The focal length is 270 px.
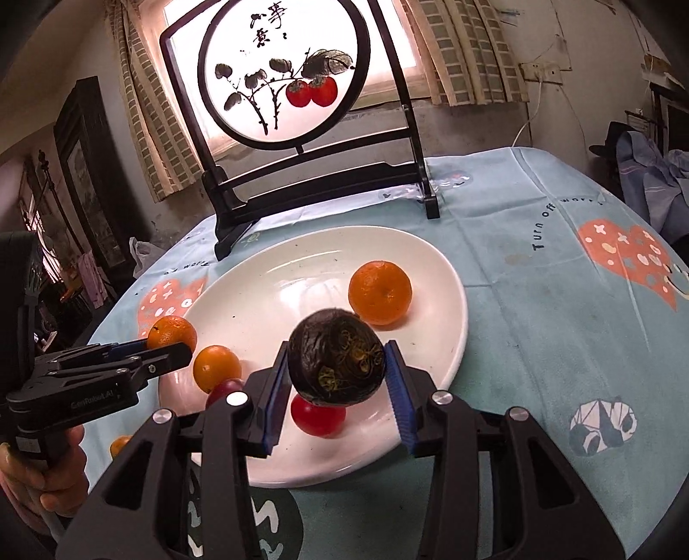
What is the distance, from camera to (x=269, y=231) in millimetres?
425

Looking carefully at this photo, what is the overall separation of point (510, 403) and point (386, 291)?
4.27 inches

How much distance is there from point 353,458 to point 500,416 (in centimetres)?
6.8

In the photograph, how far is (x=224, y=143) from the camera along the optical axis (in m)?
0.99

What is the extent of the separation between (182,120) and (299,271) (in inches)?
43.52

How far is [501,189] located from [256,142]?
0.38 meters

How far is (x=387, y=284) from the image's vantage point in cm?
17.6

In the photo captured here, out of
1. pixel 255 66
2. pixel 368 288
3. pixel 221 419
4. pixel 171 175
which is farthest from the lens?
pixel 171 175

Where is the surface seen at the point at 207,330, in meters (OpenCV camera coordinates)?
(-0.137, 0.050, 0.243)

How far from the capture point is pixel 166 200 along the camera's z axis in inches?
46.90

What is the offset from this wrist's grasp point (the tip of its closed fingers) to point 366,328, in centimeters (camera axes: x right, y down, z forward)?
(1.0, -1.6, -1.6)

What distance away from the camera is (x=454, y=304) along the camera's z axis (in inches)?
6.28

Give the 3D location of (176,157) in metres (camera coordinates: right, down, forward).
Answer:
(-0.730, -0.549, 0.914)

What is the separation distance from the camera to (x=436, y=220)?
1.013 ft

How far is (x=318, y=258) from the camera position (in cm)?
29.1

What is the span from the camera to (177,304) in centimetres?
32.4

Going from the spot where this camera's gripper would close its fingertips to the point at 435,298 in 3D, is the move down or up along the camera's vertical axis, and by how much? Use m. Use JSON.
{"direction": "up", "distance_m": 0.024}

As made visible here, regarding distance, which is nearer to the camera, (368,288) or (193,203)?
(368,288)

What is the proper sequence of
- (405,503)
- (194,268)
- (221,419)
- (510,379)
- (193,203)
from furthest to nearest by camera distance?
(193,203)
(194,268)
(510,379)
(405,503)
(221,419)

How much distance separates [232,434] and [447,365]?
0.11 meters

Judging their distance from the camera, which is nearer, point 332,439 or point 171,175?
point 332,439

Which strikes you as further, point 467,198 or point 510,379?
point 467,198

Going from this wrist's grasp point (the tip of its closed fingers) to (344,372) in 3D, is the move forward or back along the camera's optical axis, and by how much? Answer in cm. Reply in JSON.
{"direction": "back", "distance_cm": 3.0}

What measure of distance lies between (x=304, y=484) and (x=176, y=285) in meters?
0.38

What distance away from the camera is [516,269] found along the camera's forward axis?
190 mm

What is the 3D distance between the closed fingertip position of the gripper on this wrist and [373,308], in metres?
0.06

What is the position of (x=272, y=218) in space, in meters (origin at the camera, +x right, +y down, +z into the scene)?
(-0.131, -0.121, 0.487)
